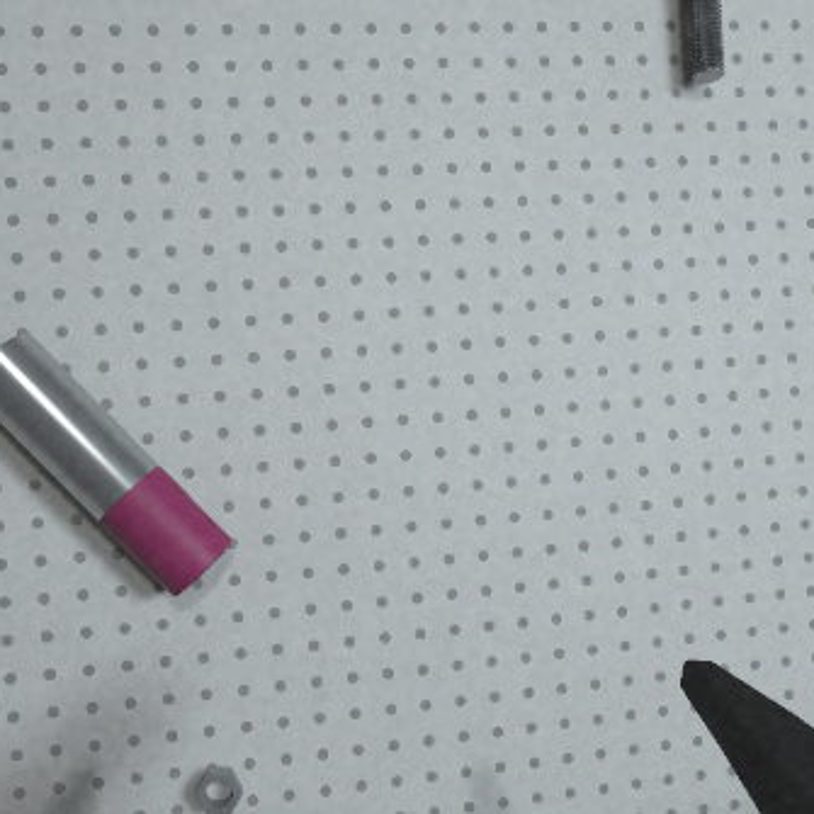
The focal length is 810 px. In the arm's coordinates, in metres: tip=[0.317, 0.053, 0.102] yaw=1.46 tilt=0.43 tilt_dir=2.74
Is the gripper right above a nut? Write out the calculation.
Nut: at (219, 805)
Where the gripper would land: (283, 578)
Gap right in the picture ≈ -0.016 m
Gap up in the picture ≈ -0.052 m
Picture right, in the arm's axes = (cos(yaw), sin(yaw)) = (cos(1.46), sin(1.46)) = (0.111, 0.994)
Picture up, in the arm's axes = (-sin(yaw), cos(yaw)) = (-0.994, 0.111)
Move = gap right · picture right + gap up · picture up = -0.016 · (0.111, 0.994) + (-0.052) · (-0.994, 0.111) = (0.050, -0.022) m
Target = tip + move = (0.317, 0.053) + (0.050, -0.022) = (0.367, 0.031) m
Length of the move = √(0.050² + (-0.022)²) = 0.055 m
Lined up (within 0.02 m)? 0.055 ≥ 0.02, so no
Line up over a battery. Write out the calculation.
Battery: at (98, 462)
Where the gripper would land: (283, 578)
Gap right in the picture ≈ -0.040 m
Gap up in the picture ≈ 0.029 m
Picture right, in the arm's axes = (cos(yaw), sin(yaw)) = (cos(1.46), sin(1.46)) = (0.111, 0.994)
Picture up, in the arm's axes = (-sin(yaw), cos(yaw)) = (-0.994, 0.111)
Move = gap right · picture right + gap up · picture up = -0.040 · (0.111, 0.994) + 0.029 · (-0.994, 0.111) = (-0.033, -0.037) m
Target = tip + move = (0.317, 0.053) + (-0.033, -0.037) = (0.284, 0.016) m
Length of the move = √((-0.033)² + (-0.037)²) = 0.050 m
Lined up to begin with (within 0.02 m)? 0.050 ≥ 0.02, so no
